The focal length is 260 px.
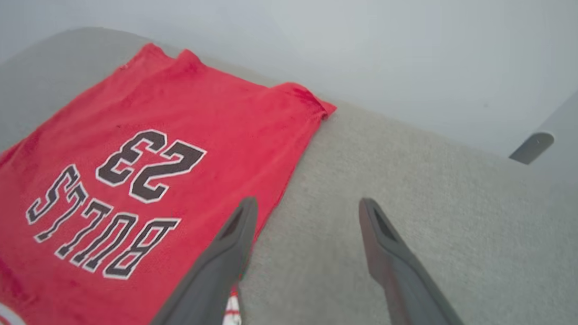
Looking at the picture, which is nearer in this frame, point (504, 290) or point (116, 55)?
point (504, 290)

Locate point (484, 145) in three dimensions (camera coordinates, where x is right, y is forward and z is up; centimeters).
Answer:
(41.1, 52.0, 3.5)

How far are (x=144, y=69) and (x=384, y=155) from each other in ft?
1.270

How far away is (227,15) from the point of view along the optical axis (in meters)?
0.558

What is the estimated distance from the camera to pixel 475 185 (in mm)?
300

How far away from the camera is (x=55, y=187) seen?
0.959 ft

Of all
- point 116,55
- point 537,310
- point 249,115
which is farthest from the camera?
point 116,55

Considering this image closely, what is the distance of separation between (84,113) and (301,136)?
29.6 centimetres

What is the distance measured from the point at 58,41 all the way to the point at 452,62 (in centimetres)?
72.0

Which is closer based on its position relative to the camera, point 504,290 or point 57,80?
point 504,290

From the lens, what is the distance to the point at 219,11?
56.1 cm

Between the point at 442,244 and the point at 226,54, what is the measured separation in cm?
60.2

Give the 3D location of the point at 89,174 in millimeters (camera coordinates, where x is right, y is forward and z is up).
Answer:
(-223, 299, -14)

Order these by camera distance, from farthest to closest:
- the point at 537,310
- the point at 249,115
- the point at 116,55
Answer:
the point at 116,55, the point at 249,115, the point at 537,310

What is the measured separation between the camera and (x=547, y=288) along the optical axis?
0.229 metres

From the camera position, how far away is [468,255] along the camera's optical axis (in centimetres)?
24.6

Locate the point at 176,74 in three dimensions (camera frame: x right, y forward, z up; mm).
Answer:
(-172, 406, 135)

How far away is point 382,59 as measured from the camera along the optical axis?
0.485 meters

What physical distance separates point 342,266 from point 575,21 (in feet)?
1.498

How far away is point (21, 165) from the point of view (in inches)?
12.33

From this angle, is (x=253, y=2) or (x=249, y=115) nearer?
(x=249, y=115)

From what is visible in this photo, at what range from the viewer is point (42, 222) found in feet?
0.890

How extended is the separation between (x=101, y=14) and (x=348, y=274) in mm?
918
